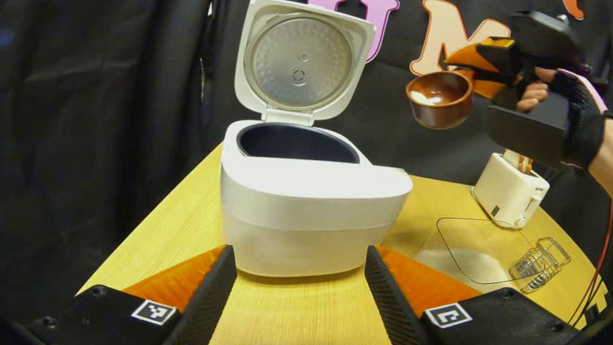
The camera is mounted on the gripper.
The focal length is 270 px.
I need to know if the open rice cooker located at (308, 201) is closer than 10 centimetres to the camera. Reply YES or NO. NO
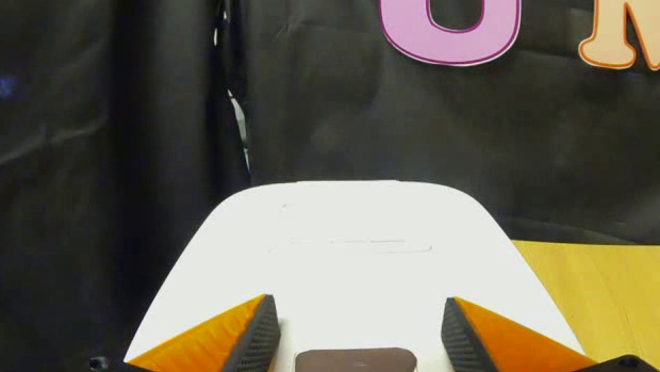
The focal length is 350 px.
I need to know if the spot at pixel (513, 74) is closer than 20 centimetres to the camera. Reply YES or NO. NO
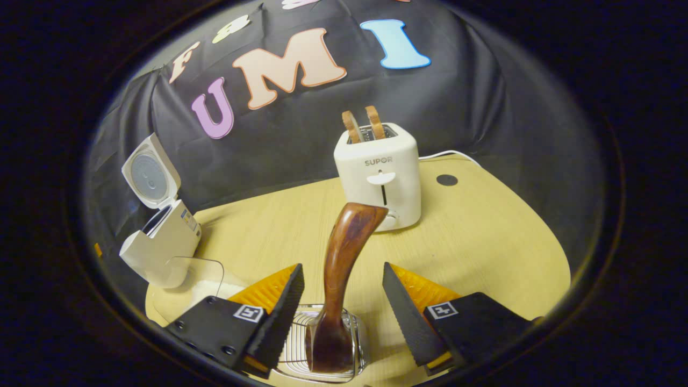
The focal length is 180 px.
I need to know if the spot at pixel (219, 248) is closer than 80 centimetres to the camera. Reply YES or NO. YES
